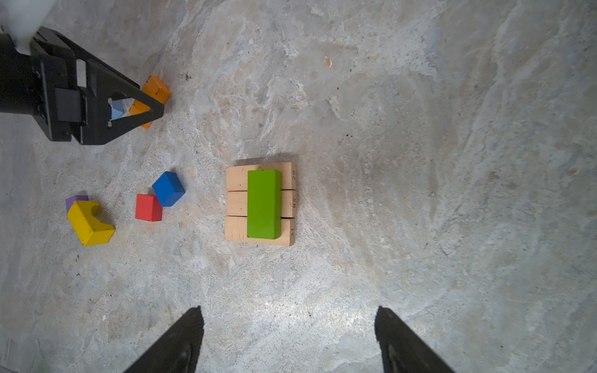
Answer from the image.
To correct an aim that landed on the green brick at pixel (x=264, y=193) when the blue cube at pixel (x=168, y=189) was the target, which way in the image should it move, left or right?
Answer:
left
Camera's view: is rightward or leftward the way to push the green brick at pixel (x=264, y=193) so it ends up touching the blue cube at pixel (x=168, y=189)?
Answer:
leftward
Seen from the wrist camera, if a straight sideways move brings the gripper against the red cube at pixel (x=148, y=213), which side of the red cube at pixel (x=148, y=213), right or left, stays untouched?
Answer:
left
